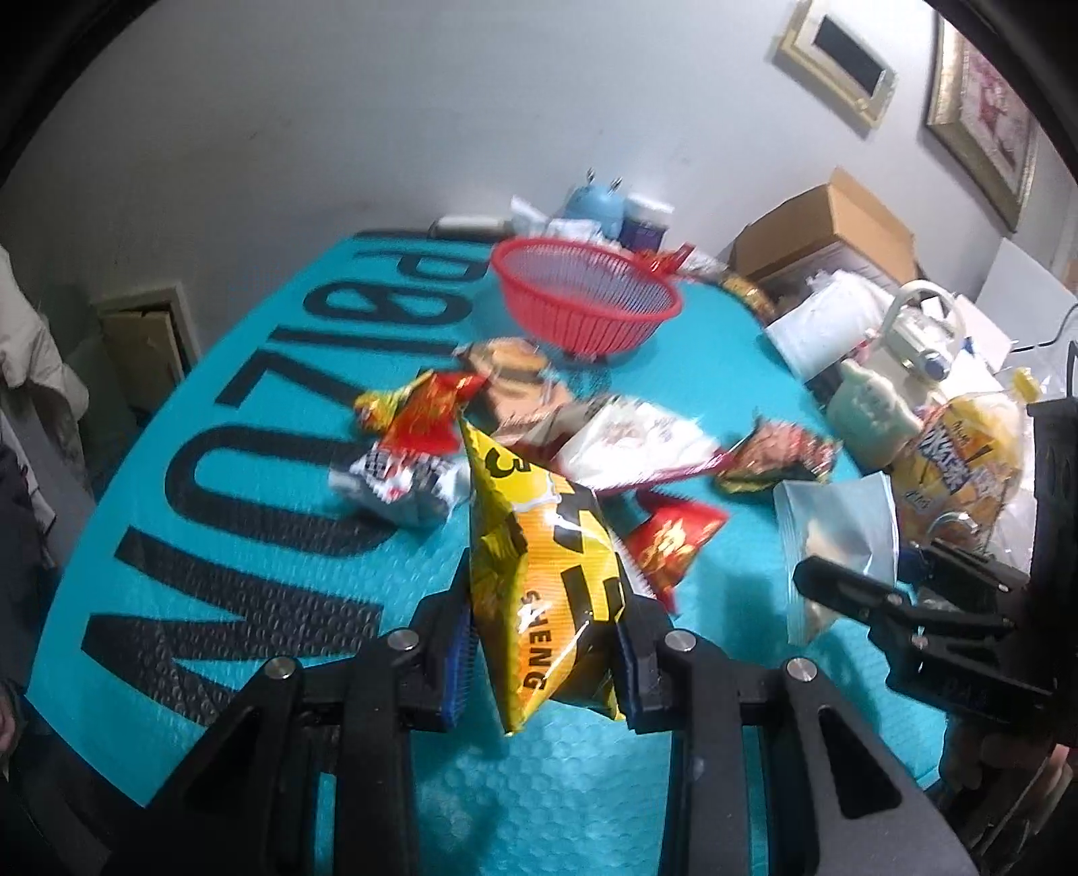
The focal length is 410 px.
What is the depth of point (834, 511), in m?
0.158
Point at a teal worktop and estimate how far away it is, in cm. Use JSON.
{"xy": [283, 540], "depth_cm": 18.5}
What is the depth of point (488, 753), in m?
0.137
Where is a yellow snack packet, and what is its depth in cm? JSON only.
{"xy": [540, 580], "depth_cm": 8.3}
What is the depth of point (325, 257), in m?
0.425
